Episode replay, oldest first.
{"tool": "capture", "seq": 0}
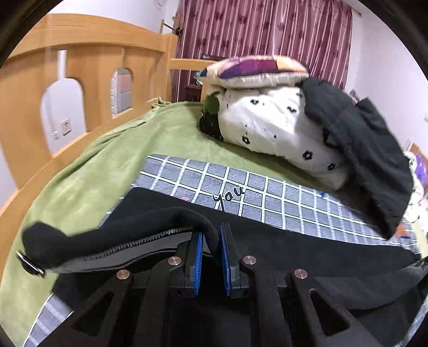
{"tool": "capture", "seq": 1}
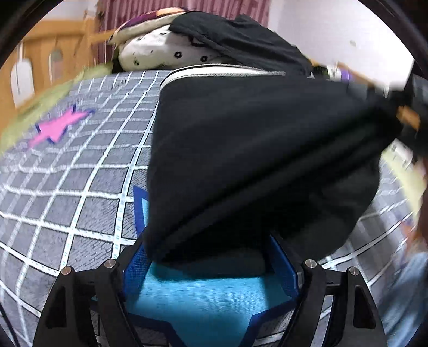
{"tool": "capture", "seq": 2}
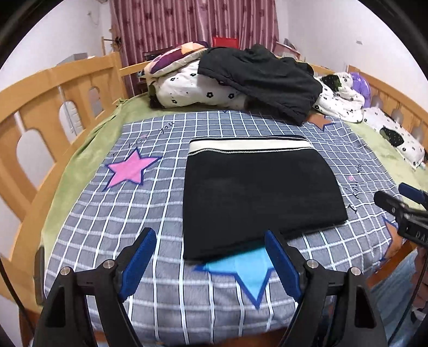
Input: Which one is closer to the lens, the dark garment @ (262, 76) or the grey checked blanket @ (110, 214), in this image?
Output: The grey checked blanket.
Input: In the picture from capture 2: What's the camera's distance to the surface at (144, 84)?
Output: 156.1 centimeters.
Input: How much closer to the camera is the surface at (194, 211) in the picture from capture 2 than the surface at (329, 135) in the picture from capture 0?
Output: 6.6 centimeters.
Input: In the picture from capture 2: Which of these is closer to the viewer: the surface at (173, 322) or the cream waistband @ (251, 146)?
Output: The surface at (173, 322).
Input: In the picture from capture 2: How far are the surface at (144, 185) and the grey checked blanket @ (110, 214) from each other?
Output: 10.8 centimeters.
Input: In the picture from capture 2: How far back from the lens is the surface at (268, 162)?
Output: 34.3 centimeters.
